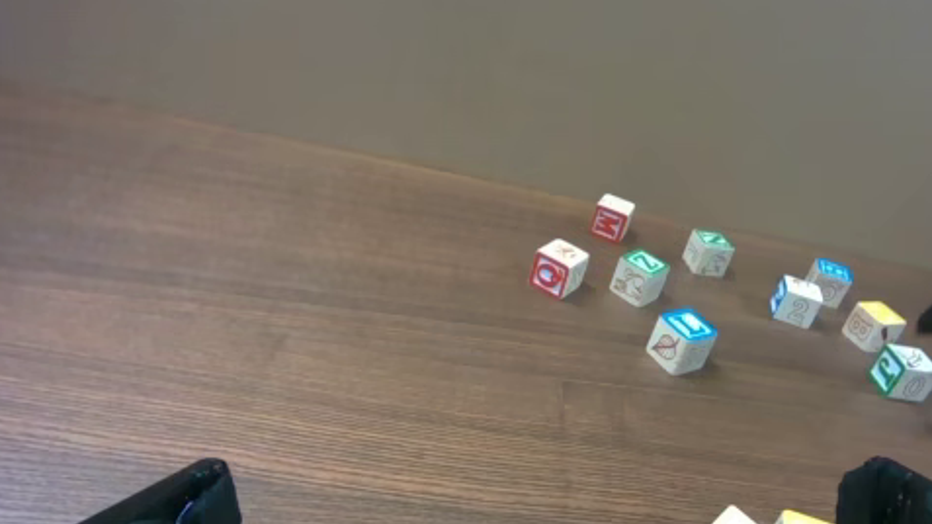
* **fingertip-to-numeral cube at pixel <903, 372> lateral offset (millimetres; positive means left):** -251
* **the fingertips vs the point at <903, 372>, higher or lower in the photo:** lower
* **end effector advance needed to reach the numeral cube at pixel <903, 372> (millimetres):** 301
